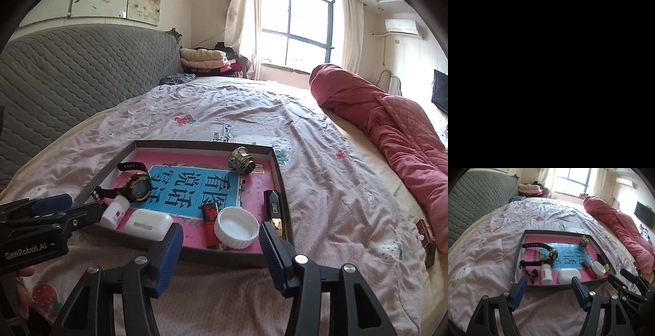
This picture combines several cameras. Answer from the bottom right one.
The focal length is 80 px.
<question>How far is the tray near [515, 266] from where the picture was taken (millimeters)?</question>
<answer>184 mm.</answer>
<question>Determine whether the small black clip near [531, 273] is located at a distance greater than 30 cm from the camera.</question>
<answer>No.</answer>
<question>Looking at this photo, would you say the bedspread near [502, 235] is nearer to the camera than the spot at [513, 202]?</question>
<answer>Yes.</answer>
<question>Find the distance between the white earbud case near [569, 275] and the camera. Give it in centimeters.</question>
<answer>18.4 cm.</answer>
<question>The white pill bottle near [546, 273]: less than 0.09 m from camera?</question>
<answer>No.</answer>
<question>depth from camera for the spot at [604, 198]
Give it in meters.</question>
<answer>2.038 m.</answer>
